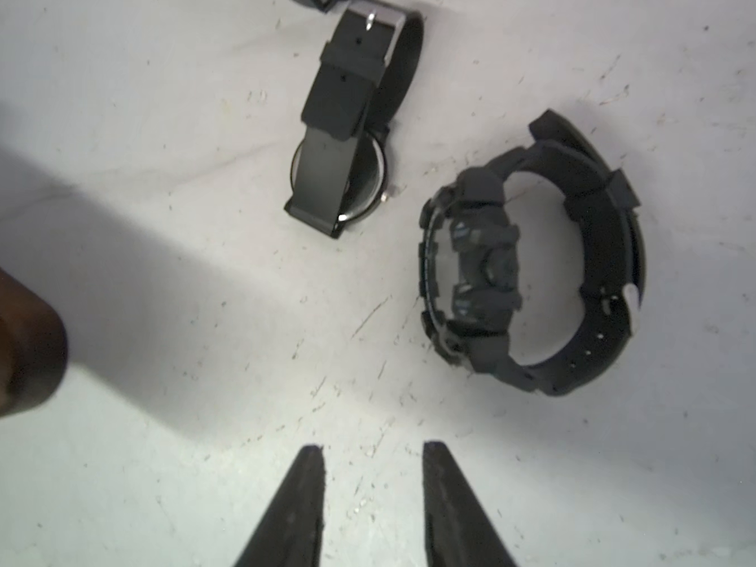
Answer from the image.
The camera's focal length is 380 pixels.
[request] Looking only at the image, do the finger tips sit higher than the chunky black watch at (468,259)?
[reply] No.
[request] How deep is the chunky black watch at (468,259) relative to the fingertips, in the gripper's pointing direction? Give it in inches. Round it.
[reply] The chunky black watch at (468,259) is 1 inch ahead.
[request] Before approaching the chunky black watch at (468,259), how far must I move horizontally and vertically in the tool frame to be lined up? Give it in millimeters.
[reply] Aligning the claw with the chunky black watch at (468,259) in the gripper's frame takes 25 millimeters to the right and 41 millimeters up.
